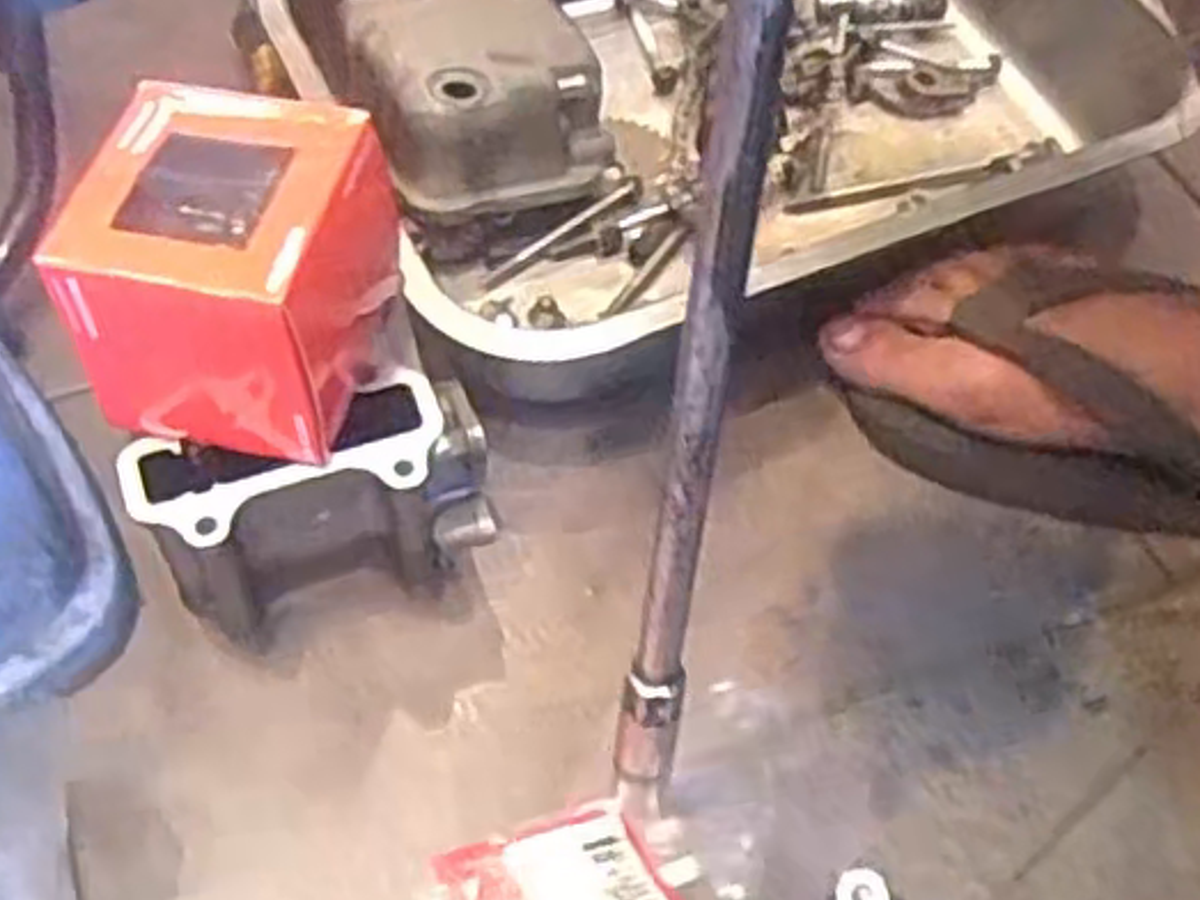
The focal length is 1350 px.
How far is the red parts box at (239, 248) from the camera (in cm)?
41.8
